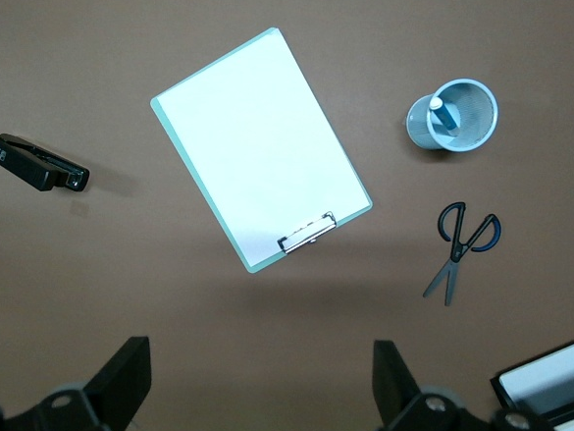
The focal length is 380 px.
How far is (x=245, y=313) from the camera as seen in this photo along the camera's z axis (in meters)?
0.612

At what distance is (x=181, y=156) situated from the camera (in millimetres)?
584

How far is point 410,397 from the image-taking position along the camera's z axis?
0.374ft

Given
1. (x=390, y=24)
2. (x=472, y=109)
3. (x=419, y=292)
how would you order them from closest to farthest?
1. (x=472, y=109)
2. (x=390, y=24)
3. (x=419, y=292)

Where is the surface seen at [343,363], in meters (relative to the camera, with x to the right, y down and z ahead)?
(0.092, 0.240, 0.616)

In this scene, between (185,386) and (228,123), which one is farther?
(185,386)

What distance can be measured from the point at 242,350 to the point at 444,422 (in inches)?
21.98

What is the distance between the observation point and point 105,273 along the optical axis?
611 millimetres

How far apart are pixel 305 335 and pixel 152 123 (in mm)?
410

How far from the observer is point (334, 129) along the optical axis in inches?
22.55

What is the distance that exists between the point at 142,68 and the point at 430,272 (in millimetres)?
543

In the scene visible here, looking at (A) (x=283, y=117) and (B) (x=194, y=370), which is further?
(B) (x=194, y=370)

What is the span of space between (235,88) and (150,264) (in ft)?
1.003

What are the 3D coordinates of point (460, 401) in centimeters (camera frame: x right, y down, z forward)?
(28.3, 30.3, 61.6)

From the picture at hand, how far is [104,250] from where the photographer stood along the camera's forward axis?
1.990ft

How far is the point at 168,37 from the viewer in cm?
56.5

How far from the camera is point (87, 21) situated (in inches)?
22.25
